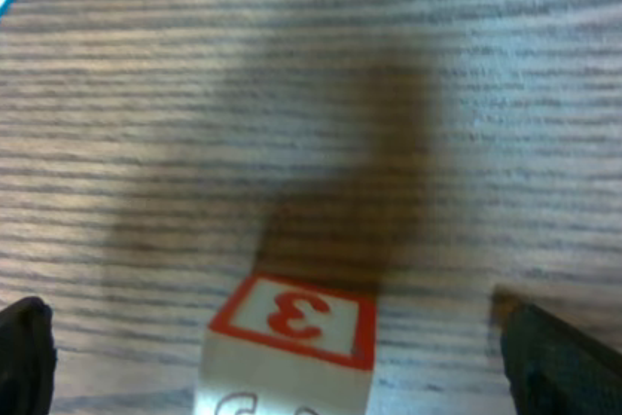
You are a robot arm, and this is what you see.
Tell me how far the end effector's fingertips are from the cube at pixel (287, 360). 1.4 centimetres
